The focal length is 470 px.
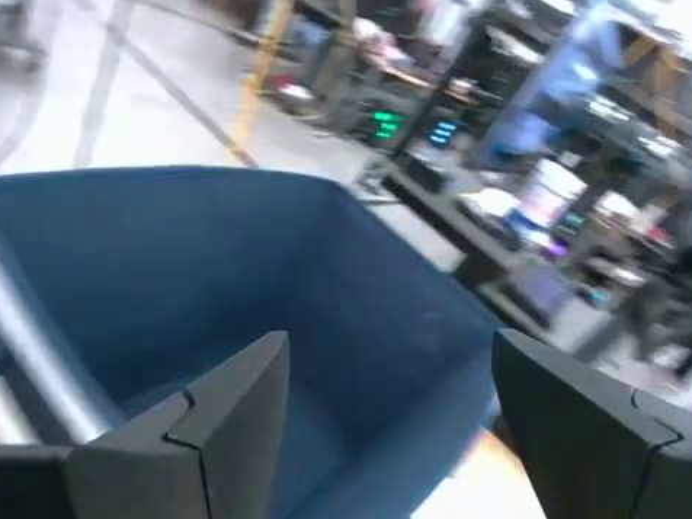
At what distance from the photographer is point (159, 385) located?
52.3 cm

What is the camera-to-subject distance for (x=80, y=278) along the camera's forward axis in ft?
1.17

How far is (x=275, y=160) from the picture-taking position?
3451 millimetres

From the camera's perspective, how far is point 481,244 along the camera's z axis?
112.7 centimetres

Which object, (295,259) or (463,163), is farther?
(463,163)

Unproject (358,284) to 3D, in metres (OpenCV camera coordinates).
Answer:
(0.014, 0.029, 0.551)

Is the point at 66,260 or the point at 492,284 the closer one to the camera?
the point at 66,260

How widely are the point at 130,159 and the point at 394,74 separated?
2.79 meters

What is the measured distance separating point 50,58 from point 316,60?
2.38m

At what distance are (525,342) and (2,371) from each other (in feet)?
0.91

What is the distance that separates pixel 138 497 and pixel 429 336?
489 mm

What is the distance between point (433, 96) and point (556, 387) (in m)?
1.22

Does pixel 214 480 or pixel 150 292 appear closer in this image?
pixel 214 480

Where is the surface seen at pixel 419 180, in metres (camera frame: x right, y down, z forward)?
(0.191, -0.204, 1.231)

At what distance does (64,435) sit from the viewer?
0.728ft

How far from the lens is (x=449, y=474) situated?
11.69 inches

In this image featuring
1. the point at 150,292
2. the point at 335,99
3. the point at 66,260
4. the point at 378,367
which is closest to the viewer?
the point at 66,260

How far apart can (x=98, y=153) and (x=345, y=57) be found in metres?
2.85

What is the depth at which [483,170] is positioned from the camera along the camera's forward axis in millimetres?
1191

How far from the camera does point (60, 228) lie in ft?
1.03

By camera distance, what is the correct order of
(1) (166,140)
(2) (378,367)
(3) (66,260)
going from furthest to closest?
1. (1) (166,140)
2. (2) (378,367)
3. (3) (66,260)

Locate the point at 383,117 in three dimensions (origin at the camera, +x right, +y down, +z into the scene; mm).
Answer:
(355, -1366, 4527)

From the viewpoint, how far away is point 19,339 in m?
0.21
